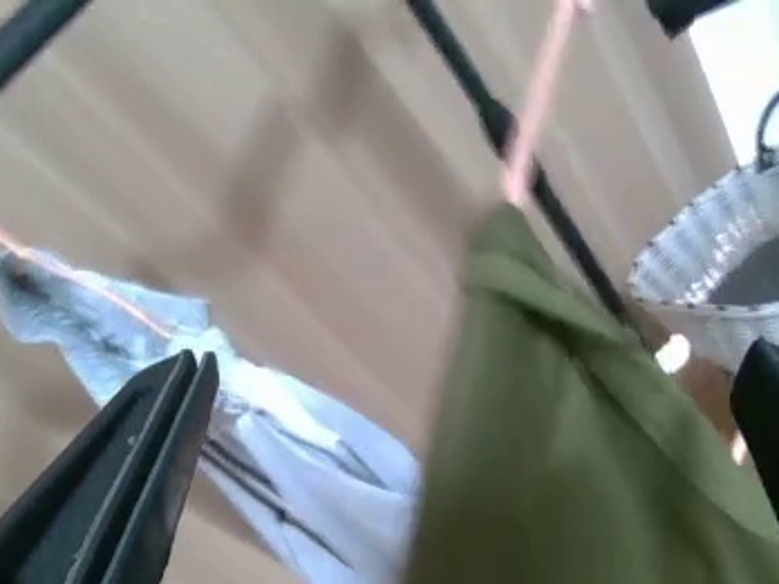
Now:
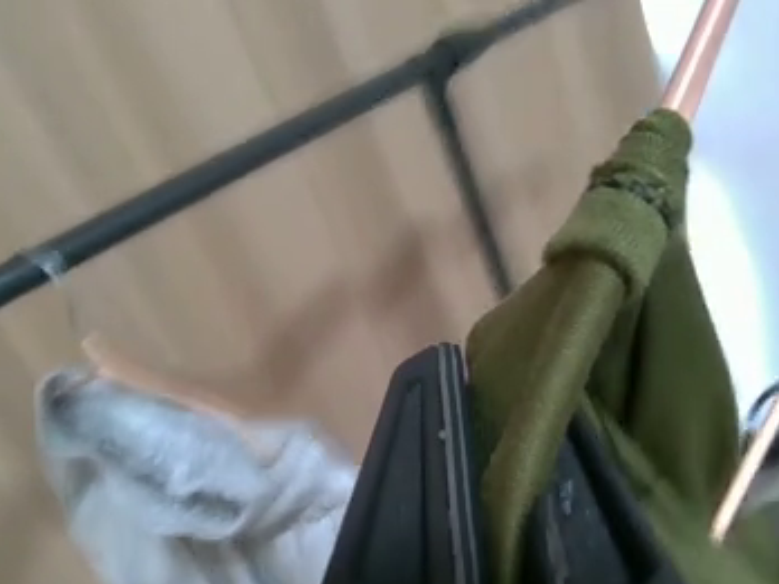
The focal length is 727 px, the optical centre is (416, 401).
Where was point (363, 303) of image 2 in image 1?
[312, 125]
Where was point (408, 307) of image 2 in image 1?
[363, 118]
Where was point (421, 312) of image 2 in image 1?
[380, 119]
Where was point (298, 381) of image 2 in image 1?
[268, 228]
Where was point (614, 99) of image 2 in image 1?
out of view
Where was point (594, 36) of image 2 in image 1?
out of view
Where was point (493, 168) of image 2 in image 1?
out of view
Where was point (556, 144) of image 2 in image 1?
out of view
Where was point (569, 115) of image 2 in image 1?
out of view
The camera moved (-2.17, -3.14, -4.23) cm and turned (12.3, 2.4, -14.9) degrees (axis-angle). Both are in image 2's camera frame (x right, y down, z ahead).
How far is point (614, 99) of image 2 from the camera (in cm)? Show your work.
Match in image 1: out of view, so can't triangulate
Depth by eye ≈ 108.5 cm
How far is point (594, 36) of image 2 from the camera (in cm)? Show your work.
Match in image 1: out of view, so can't triangulate
Depth by eye ≈ 102.8 cm
